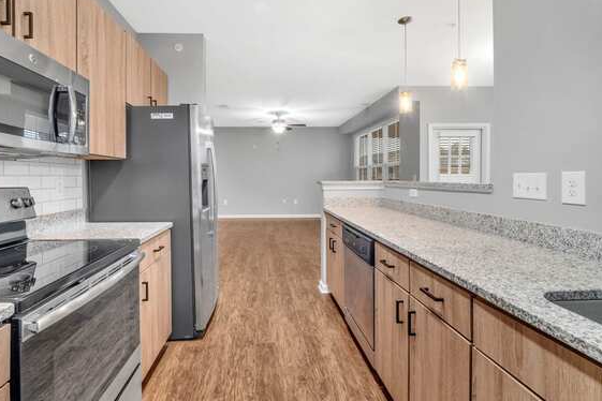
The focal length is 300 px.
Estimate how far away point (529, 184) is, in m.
1.322
